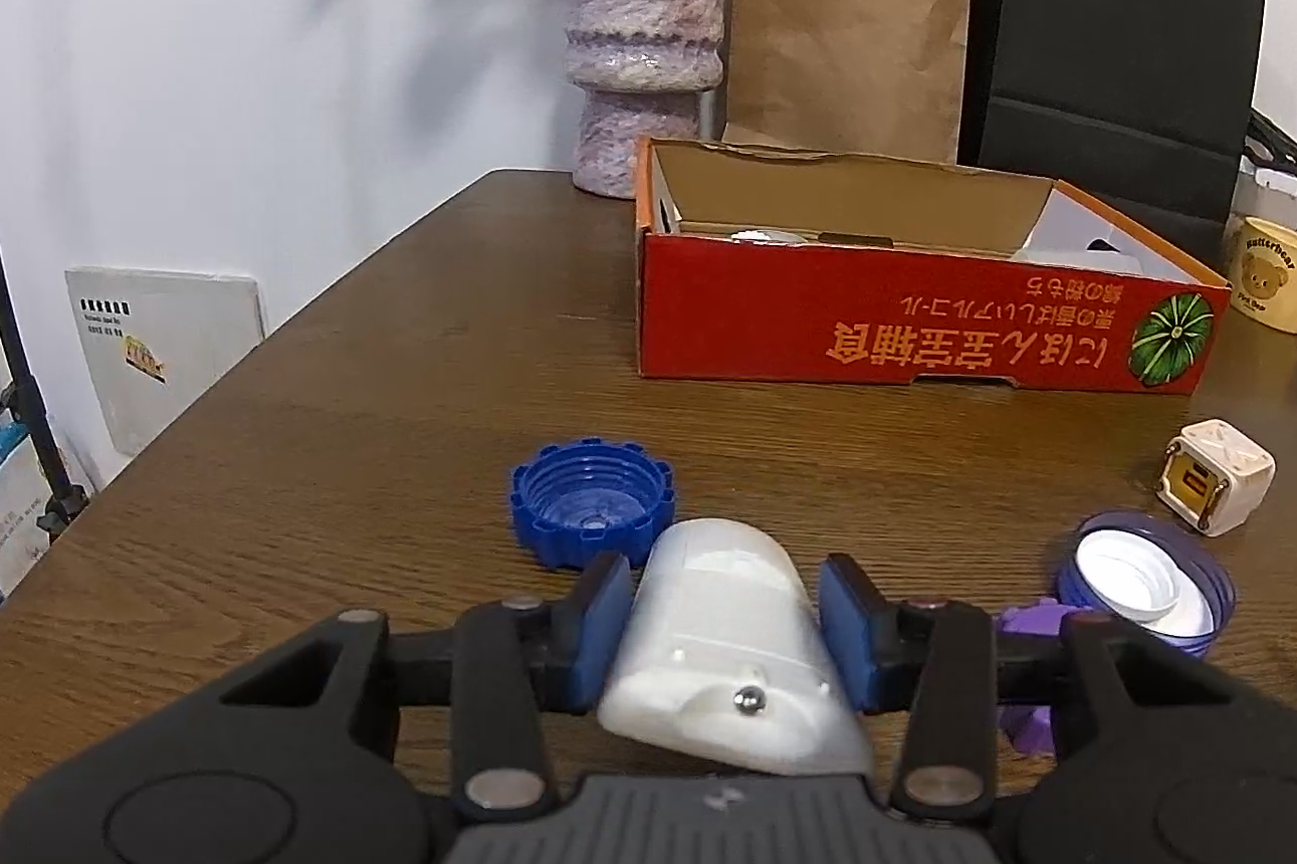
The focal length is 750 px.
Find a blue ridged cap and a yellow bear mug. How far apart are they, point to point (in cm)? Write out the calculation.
Blue ridged cap: at (592, 505), depth ≈ 24.3 cm
Yellow bear mug: at (1287, 278), depth ≈ 50.1 cm
Offset in the image plane ≈ 53.5 cm
Depth offset = 50.1 - 24.3 = 25.8 cm
Straight-line distance = √(offset in the image plane² + depth offset²) = √(53.5² + 25.8²) = 59.4 cm
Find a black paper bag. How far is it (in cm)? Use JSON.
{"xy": [1120, 54], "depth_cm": 51.5}
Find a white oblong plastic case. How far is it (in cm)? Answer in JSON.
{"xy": [725, 643], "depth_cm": 12.0}
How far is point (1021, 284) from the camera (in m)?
0.335
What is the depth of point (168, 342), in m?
0.834
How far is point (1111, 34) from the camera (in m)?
0.510
